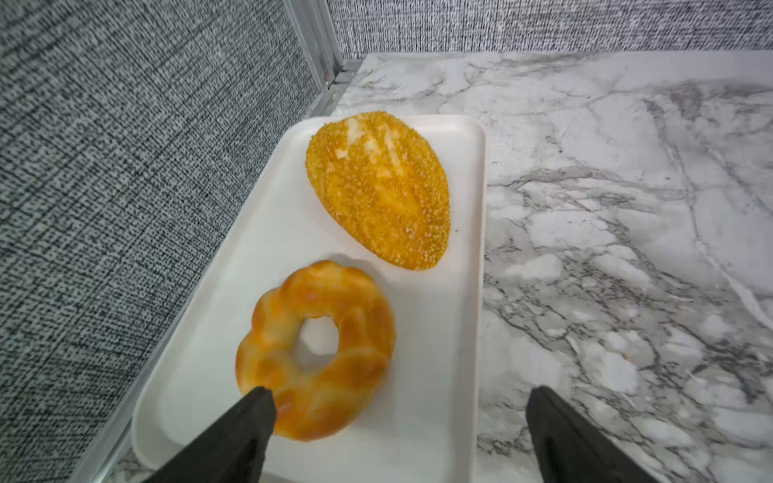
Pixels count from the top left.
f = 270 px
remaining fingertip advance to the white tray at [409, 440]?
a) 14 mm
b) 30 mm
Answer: b
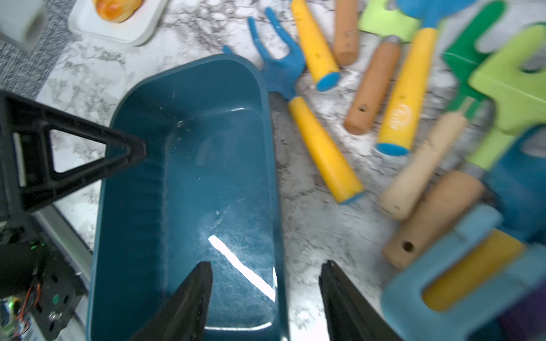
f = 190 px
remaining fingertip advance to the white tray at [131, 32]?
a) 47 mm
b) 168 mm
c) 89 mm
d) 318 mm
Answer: d
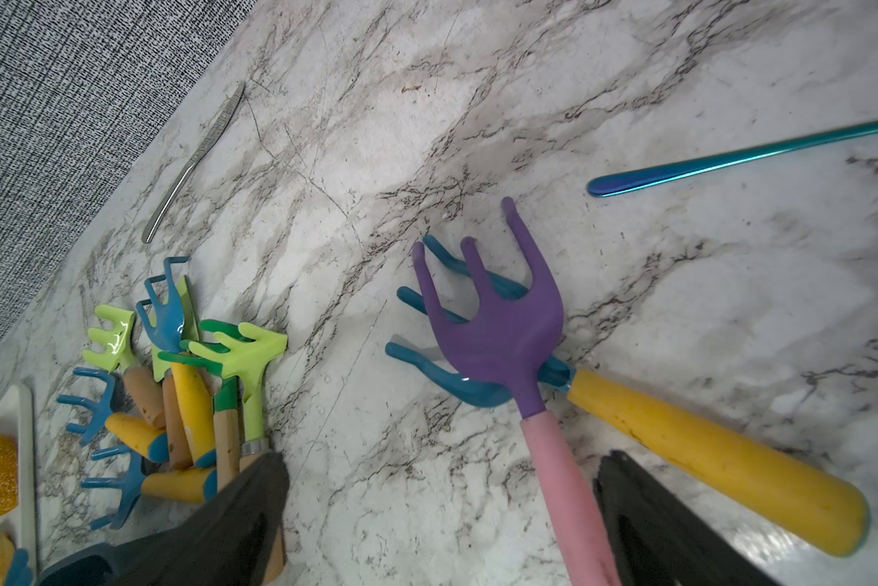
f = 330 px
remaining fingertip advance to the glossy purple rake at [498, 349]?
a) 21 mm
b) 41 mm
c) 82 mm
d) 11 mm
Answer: c
